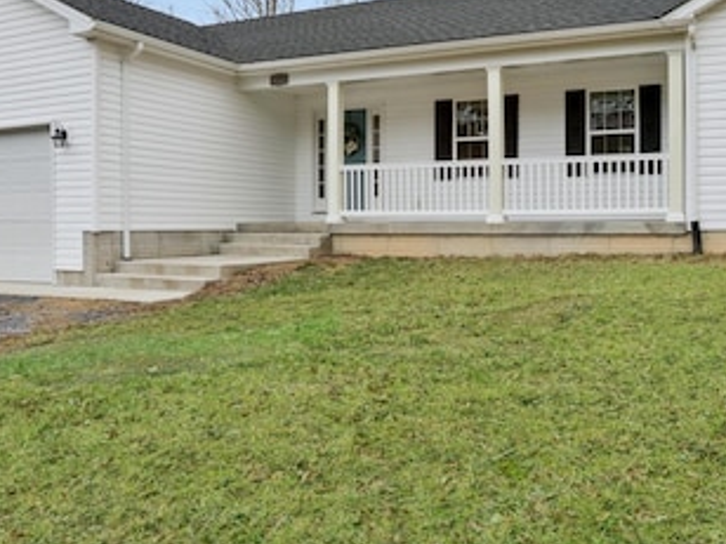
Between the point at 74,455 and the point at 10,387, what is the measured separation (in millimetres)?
1456

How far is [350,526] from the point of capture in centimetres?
297

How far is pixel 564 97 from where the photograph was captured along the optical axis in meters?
11.1

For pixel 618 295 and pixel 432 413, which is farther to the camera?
pixel 618 295

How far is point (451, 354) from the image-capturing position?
497 centimetres

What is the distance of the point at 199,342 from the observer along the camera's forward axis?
604cm

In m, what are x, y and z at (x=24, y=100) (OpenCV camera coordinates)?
(-4.83, -2.57, 11.24)

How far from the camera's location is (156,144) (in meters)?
11.3

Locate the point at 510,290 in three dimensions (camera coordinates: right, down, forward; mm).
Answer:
(1509, 184, 7223)

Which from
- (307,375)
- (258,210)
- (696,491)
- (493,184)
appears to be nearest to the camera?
(696,491)

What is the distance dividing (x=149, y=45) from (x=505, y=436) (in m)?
9.21

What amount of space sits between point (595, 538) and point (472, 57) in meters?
8.82

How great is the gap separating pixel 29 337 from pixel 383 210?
554 centimetres

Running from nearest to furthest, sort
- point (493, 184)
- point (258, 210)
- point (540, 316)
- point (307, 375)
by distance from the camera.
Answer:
point (307, 375), point (540, 316), point (493, 184), point (258, 210)

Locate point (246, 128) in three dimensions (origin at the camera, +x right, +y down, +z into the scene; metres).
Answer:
(-1.96, -2.54, 12.85)

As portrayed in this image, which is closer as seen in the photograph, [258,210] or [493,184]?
[493,184]

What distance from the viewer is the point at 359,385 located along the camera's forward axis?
4473mm

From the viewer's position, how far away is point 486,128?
1178cm

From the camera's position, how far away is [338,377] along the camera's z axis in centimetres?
465

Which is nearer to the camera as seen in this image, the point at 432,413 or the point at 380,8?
the point at 432,413

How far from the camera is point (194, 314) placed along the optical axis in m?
7.74

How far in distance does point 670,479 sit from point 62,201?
32.6 feet

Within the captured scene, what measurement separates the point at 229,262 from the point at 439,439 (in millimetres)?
7262
